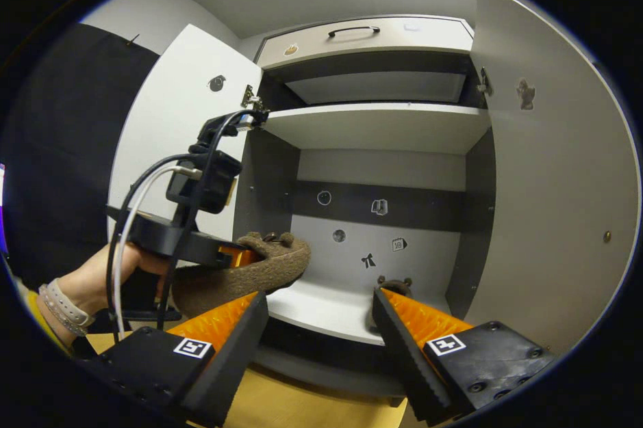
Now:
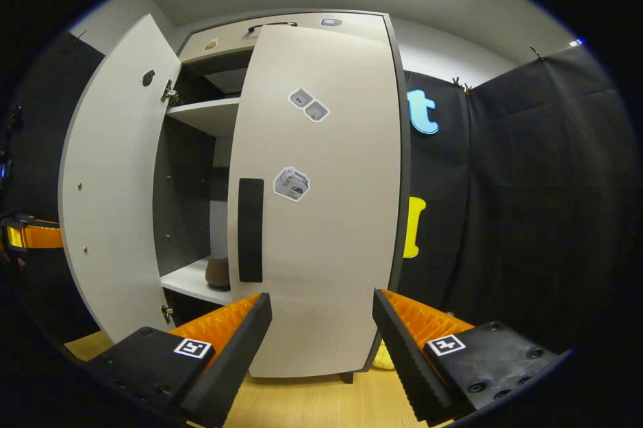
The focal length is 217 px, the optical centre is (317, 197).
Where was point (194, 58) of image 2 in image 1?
[276, 63]
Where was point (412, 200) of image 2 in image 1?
hidden
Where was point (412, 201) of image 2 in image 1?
hidden
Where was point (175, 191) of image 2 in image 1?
[257, 203]
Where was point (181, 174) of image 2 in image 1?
[264, 185]
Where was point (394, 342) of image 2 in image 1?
on the gripper
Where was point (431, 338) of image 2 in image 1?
on the gripper
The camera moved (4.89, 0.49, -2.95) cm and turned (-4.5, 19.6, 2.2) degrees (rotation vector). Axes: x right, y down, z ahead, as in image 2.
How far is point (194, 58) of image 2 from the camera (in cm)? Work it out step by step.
In image 1: (276, 63)
Lens distortion: too large to triangulate
Depth by eye ≈ 36.2 cm
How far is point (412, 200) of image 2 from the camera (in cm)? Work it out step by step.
In image 1: hidden, so can't triangulate
Depth by eye ≈ 94.9 cm
